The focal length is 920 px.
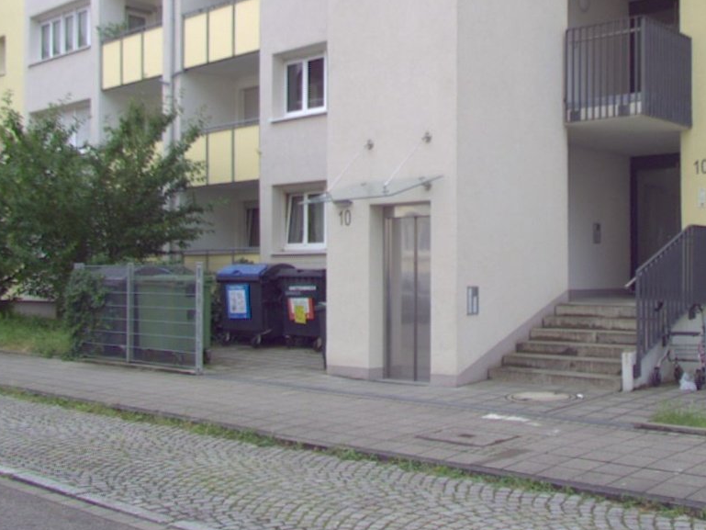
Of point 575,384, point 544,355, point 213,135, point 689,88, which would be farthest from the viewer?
point 213,135

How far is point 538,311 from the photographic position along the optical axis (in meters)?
12.3

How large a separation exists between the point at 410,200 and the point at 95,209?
8.85 meters

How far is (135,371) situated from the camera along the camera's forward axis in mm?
13893

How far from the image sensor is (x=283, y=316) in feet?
52.1

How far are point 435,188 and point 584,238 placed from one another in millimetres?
4927

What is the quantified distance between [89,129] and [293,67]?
7.82 m

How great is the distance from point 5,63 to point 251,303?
1657 centimetres

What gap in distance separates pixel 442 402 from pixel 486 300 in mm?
1815

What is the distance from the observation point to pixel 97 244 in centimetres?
1898

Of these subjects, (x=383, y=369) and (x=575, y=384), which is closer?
(x=575, y=384)

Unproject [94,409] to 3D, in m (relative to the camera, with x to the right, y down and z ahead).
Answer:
(-2.91, 1.59, 10.71)

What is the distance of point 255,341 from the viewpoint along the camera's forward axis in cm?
1612

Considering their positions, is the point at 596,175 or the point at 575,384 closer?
the point at 575,384

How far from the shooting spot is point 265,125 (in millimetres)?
19808

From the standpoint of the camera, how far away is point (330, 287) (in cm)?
1537

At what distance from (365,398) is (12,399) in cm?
469

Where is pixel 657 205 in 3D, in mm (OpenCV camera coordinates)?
(5903, -1121, 17279)

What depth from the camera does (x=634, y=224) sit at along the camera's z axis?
16.2 meters

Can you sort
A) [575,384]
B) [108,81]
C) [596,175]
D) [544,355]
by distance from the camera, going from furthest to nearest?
[108,81]
[596,175]
[544,355]
[575,384]

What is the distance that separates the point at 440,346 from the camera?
1114cm

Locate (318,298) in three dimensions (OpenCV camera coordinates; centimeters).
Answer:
(-56, 54, 1518)
